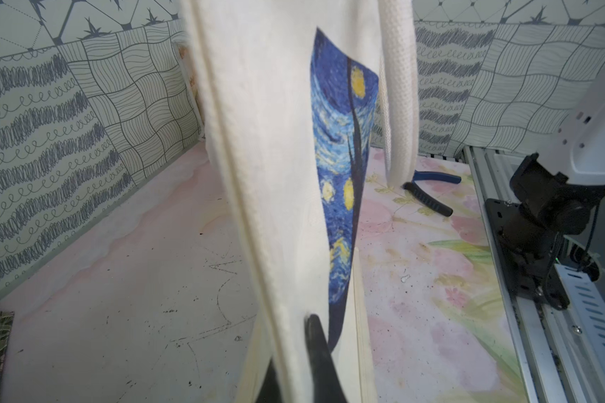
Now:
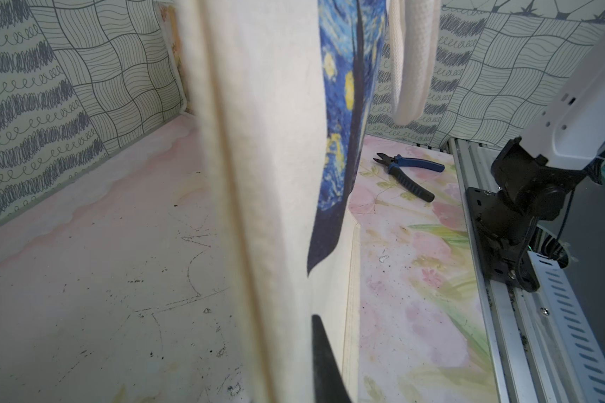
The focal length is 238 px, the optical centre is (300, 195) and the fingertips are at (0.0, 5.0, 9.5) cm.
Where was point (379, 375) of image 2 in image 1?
[408, 400]
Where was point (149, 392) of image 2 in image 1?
out of view
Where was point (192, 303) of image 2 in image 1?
[223, 331]
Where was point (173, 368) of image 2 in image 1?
[211, 396]
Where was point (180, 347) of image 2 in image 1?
[215, 376]
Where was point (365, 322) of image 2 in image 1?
[391, 347]
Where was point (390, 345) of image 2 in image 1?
[417, 369]
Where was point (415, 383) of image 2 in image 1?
out of view
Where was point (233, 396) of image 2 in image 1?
out of view
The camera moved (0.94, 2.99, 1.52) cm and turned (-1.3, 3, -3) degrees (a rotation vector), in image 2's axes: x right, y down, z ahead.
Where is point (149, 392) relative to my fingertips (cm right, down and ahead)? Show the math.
Same point in image 1: out of view, so can't triangulate
Depth by eye ≈ 24.1 cm
Right of the camera ≈ -15.3 cm
Down from the camera ≈ 18.7 cm
From the fingertips = (right, down, depth) - fingertips = (-15.3, 18.7, 24.1) - (0.0, 5.0, 9.5) = (-15.3, 13.7, 14.6) cm
Would the fingertips close on that exact spot? no
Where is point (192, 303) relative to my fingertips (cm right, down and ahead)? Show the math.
Same point in image 1: (223, 331)
Lens distortion: small, but non-square pixels can throw off triangulation
Depth by eye ≈ 30.4 cm
Right of the camera ≈ -13.8 cm
Down from the camera ≈ 13.0 cm
From the fingertips = (right, down, depth) - fingertips = (-13.8, 13.0, 30.4) - (0.0, 5.0, 9.5) = (-13.8, 8.0, 20.9) cm
Would the fingertips close on that exact spot? no
